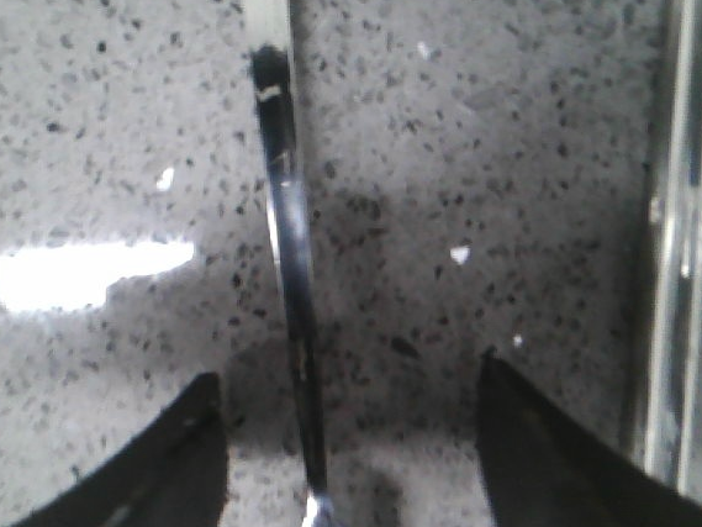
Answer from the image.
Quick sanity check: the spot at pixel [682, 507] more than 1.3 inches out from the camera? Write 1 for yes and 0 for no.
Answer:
1
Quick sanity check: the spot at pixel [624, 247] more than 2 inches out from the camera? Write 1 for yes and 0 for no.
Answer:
1
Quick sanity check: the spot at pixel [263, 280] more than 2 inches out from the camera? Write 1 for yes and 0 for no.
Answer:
1
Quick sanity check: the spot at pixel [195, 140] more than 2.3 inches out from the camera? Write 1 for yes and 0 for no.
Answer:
1
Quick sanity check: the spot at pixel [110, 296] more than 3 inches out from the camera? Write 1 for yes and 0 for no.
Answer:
1
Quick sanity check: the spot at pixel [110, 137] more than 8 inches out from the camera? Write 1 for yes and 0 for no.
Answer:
0
